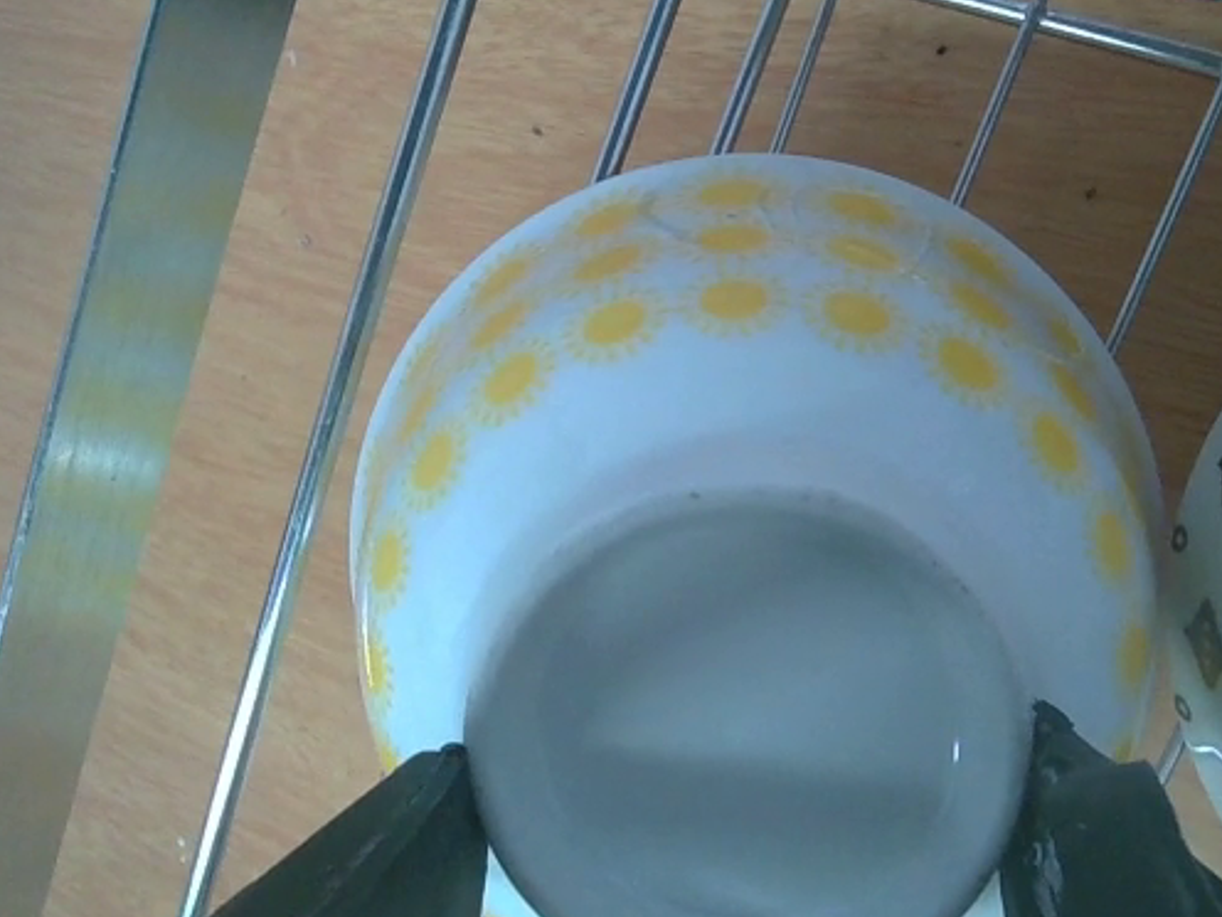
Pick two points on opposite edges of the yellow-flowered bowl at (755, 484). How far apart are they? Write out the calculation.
Real span ≈ 8.8 cm
Edges: (352, 567), (1152, 606)
Span in the image = √((1152 − 352)² + (606 − 567)²) = 801 px
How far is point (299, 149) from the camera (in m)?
0.225
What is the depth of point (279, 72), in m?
0.226
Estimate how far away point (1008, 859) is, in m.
0.092
